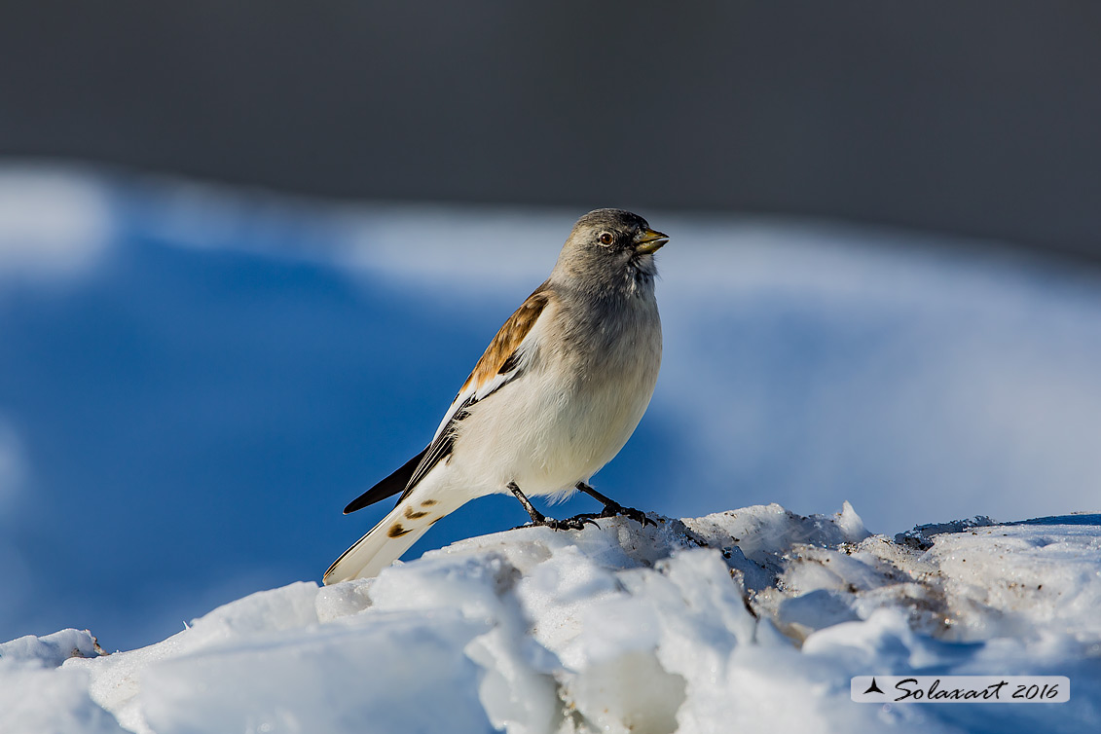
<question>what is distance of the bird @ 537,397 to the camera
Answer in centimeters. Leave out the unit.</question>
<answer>35.4</answer>
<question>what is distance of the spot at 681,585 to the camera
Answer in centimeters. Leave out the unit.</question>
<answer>24.1</answer>
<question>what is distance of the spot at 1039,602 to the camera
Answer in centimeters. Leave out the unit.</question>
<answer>25.4</answer>
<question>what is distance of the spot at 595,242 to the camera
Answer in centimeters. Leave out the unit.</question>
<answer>40.0</answer>
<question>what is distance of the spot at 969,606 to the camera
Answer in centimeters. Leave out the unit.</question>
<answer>25.3</answer>
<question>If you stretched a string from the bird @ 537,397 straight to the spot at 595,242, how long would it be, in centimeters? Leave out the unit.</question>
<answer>7.6</answer>
